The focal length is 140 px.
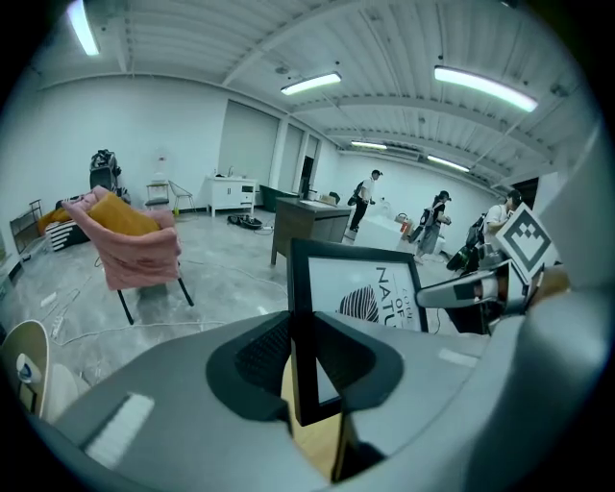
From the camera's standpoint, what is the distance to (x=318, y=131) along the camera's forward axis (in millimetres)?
3962

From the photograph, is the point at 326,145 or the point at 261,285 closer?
the point at 261,285

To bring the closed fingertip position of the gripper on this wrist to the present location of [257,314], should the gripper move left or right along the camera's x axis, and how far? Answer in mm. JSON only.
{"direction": "left", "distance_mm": 368}

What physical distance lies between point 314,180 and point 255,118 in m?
2.89

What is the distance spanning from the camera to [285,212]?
130.5 centimetres

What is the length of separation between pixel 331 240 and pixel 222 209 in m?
2.86

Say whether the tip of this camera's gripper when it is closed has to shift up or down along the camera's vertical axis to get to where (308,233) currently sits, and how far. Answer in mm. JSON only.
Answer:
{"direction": "up", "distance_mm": 136}

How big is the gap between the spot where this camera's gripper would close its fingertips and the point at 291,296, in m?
0.02

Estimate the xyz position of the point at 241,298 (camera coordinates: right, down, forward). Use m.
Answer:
(-0.525, 0.458, 1.114)

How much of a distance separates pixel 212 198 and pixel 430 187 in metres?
6.25

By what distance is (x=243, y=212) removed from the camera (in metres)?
3.23

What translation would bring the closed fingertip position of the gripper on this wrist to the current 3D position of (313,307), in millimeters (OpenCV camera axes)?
(0, 3, 10)

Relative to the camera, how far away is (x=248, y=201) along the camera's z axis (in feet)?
10.30

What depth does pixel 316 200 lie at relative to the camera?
5.641ft

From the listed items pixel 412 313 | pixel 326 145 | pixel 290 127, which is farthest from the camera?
pixel 326 145

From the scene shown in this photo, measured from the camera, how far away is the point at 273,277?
1.45 metres

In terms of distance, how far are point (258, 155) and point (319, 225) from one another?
3300mm

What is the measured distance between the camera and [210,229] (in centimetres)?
213.5

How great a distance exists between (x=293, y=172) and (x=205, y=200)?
2.88 meters

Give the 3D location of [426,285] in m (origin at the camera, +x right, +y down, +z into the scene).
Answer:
(1.888, 0.653, 1.802)

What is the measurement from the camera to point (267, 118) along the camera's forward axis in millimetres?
2993

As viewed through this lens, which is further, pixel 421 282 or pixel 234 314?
pixel 421 282

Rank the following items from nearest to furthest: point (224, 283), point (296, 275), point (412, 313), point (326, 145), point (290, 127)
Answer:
point (296, 275) → point (412, 313) → point (224, 283) → point (290, 127) → point (326, 145)

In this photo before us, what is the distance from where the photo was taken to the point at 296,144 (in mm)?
4056

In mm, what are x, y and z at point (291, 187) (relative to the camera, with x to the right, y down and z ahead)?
(-431, -1912, 4719)

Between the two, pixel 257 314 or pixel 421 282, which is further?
pixel 421 282

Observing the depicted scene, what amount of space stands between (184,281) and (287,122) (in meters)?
4.45
